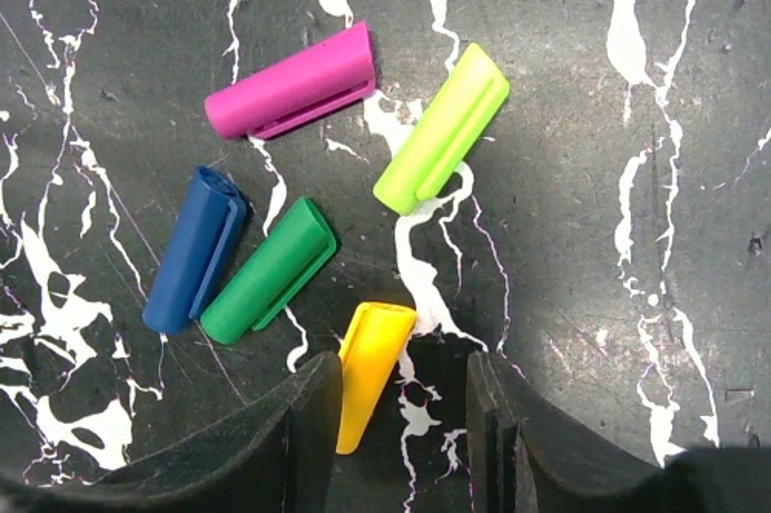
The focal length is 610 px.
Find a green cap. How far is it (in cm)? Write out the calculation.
Location: (299, 244)
Edge pixels: (215, 339), (323, 218)
Size in pixels = √((323 − 215)² + (339 − 218)²) = 162 px
Real size ≈ 4.1 cm
Distance = focal length × real size / size in pixels = 610 × 4.1 / 162 = 15.4 cm
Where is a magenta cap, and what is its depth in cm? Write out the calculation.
Location: (330, 74)
Edge pixels: (216, 130), (372, 55)
Size in pixels = √((372 − 216)² + (130 − 55)²) = 173 px
Real size ≈ 4.0 cm
Distance = focal length × real size / size in pixels = 610 × 4.0 / 173 = 14.1 cm
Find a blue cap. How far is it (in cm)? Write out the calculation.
Location: (213, 211)
Edge pixels: (167, 333), (226, 180)
Size in pixels = √((226 − 167)² + (333 − 180)²) = 164 px
Real size ≈ 4.1 cm
Distance = focal length × real size / size in pixels = 610 × 4.1 / 164 = 15.2 cm
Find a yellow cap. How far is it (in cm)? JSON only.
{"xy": [378, 335], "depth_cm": 14.8}
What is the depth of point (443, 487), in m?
0.166
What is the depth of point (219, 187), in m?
0.145
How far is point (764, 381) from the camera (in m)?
0.155
